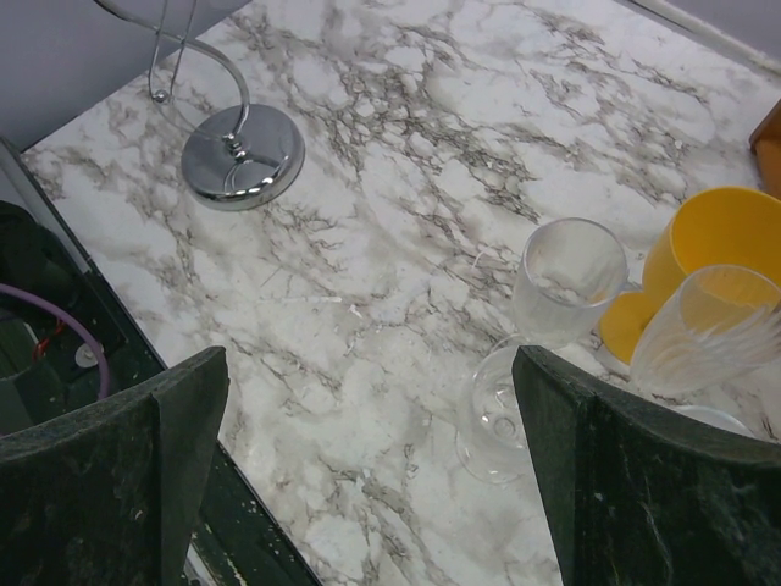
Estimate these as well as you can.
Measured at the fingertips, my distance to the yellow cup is 0.286 m.
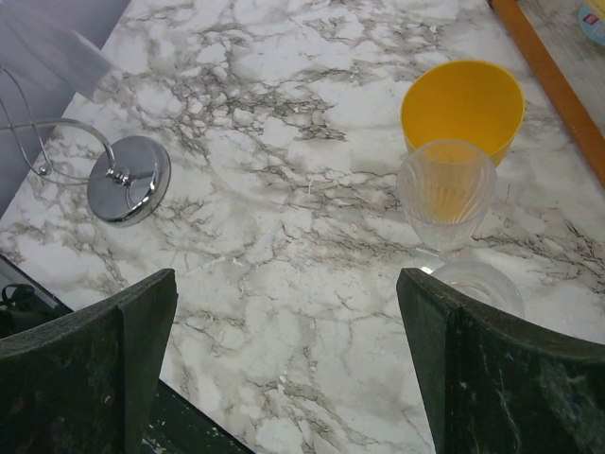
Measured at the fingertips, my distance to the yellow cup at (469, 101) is 0.225 m.
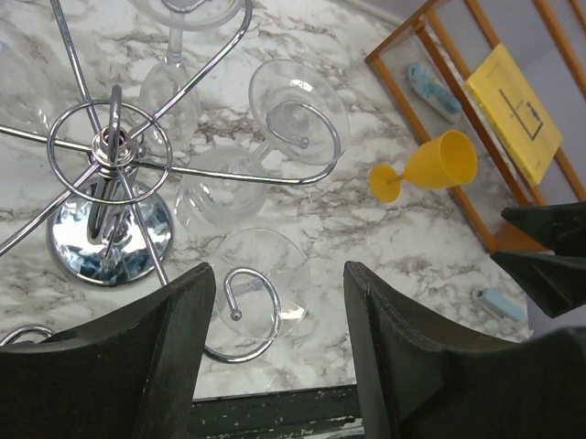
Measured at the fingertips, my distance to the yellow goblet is 0.442 m.
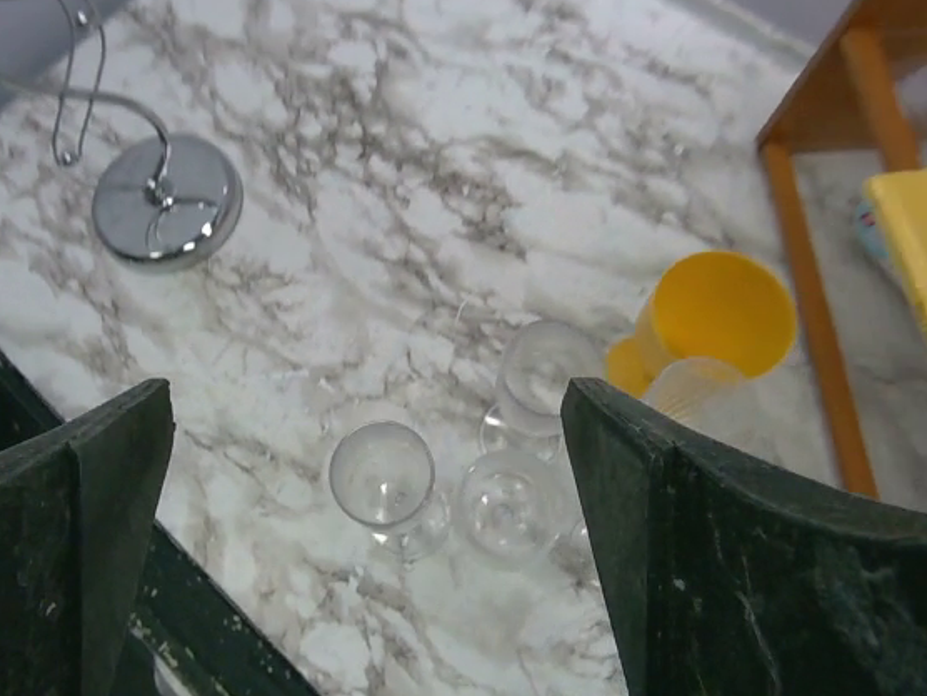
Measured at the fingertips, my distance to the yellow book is 0.403 m.
